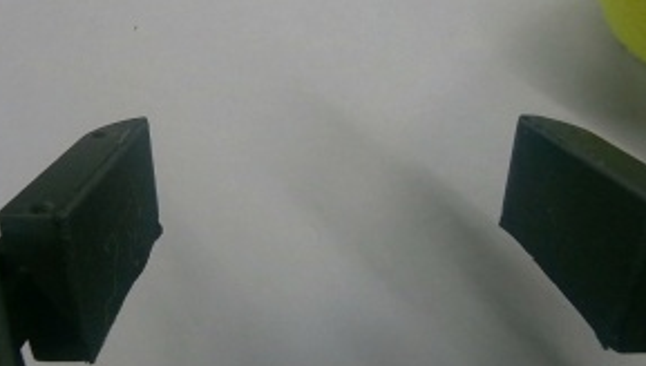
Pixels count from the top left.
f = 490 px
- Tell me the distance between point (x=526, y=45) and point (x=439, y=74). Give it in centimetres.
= 2.6
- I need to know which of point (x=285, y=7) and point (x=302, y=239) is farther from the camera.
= point (x=285, y=7)
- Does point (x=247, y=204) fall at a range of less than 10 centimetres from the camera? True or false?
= False.
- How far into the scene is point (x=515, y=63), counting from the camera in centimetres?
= 14.0
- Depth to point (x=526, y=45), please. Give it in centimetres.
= 14.1
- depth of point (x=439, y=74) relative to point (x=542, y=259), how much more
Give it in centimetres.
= 5.1
